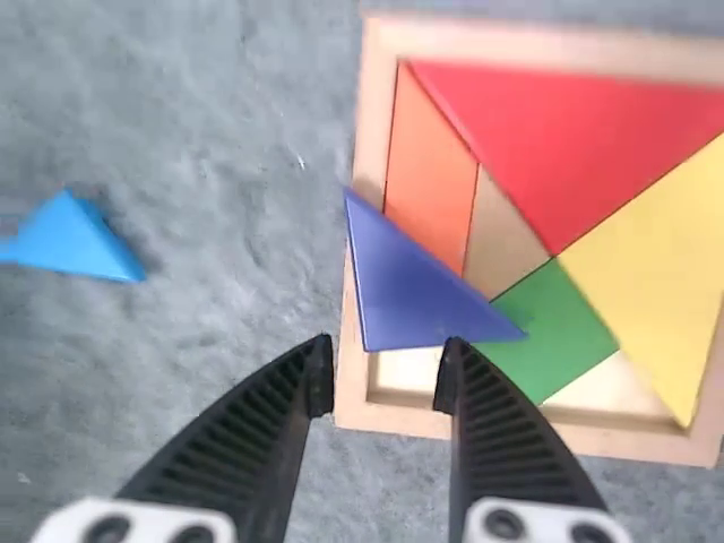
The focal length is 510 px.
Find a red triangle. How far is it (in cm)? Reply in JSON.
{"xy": [577, 135], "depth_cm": 14.2}
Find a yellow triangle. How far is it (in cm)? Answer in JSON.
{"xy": [666, 272], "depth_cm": 14.9}
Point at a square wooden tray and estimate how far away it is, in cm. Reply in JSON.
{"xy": [373, 135], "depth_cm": 14.7}
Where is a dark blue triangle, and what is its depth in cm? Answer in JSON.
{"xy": [412, 294], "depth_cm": 14.8}
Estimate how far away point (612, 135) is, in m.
0.14
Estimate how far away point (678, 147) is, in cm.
14.1
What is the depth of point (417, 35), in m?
0.14
